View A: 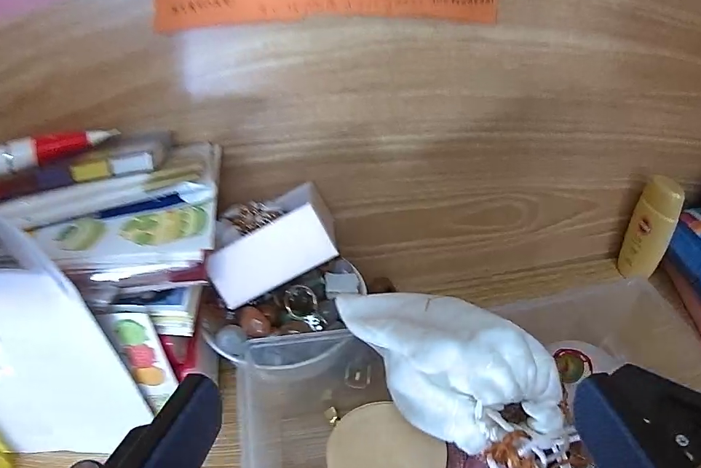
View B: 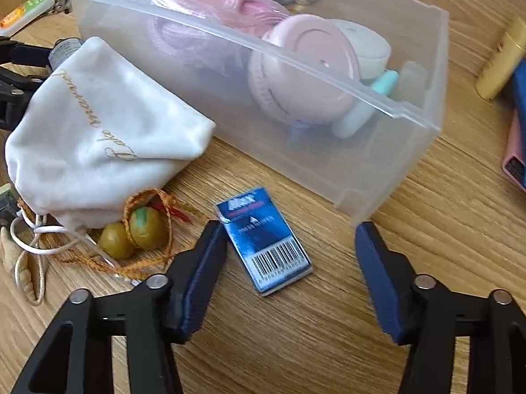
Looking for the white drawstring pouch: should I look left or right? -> left
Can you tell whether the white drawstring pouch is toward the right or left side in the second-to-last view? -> right
